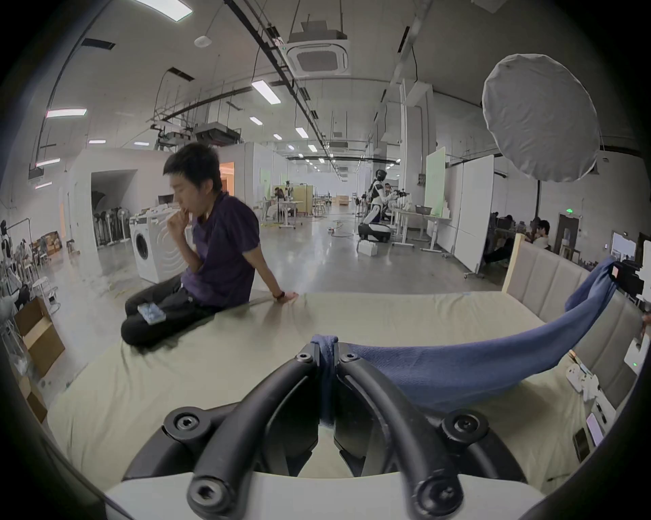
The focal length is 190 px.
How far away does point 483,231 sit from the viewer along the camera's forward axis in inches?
85.67

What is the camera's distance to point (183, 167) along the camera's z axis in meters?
0.487

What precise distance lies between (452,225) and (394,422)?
406.7 centimetres

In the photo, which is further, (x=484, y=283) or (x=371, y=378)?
(x=484, y=283)

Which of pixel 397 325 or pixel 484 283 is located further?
pixel 484 283

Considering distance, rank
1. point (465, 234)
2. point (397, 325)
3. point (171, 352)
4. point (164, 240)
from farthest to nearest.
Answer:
point (465, 234)
point (164, 240)
point (397, 325)
point (171, 352)

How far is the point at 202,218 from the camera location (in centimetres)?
66.5

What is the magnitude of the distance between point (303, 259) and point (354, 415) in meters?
2.711

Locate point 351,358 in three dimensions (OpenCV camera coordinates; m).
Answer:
(0.012, 0.047, 0.085)

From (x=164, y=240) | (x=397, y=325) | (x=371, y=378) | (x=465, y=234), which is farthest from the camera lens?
(x=465, y=234)

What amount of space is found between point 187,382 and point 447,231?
169.12 inches

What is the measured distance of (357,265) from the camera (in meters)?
2.649

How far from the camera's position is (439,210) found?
11.205 feet

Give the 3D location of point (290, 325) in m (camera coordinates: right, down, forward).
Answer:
(-0.126, 0.227, 0.649)

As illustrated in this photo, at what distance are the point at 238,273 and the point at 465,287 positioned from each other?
2.583 meters

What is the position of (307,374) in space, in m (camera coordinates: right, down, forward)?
(-0.008, 0.052, 0.079)

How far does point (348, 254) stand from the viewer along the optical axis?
3024mm

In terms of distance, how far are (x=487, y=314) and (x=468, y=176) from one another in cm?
302.7

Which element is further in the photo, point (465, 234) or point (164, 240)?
point (465, 234)

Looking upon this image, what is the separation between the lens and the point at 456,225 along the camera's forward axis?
9.946 ft

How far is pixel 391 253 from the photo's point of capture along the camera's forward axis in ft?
10.522

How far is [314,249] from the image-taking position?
10.432 ft

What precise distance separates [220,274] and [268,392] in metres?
0.787
